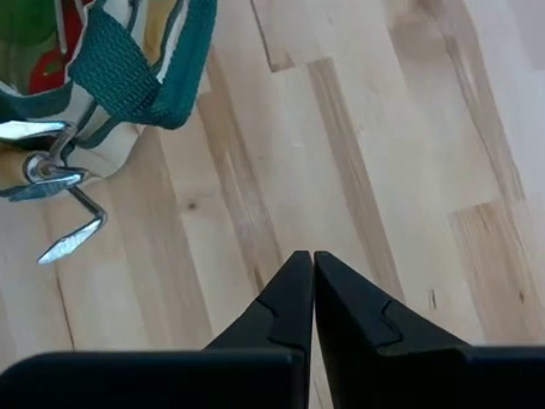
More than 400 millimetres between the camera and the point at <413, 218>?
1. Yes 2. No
2. No
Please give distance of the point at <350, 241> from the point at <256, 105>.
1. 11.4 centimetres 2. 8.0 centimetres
1. 11.4 centimetres
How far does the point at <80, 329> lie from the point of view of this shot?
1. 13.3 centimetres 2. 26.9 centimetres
2. 26.9 centimetres
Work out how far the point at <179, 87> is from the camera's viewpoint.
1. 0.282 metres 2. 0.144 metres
2. 0.144 metres
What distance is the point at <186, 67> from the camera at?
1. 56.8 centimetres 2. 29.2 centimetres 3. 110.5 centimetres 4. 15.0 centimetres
4. 15.0 centimetres
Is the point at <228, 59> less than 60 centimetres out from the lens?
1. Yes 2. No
1. Yes
